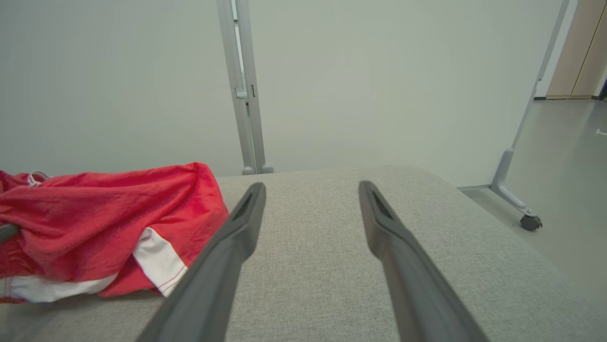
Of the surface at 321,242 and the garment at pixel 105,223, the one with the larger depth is the surface at 321,242.
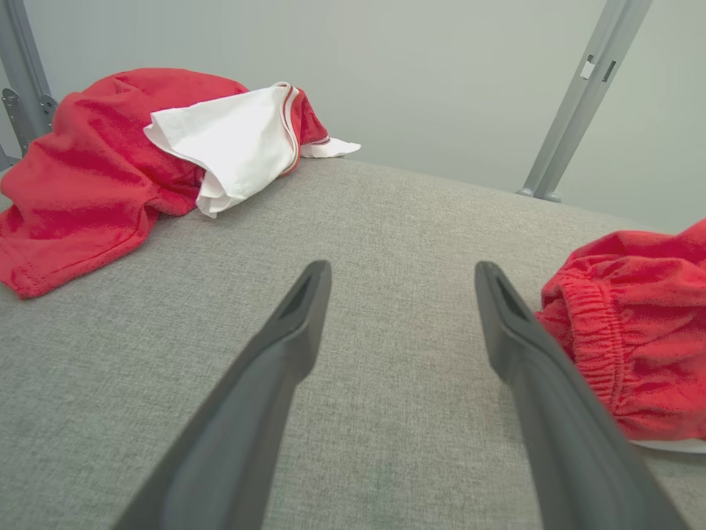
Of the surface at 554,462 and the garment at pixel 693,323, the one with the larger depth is the garment at pixel 693,323.
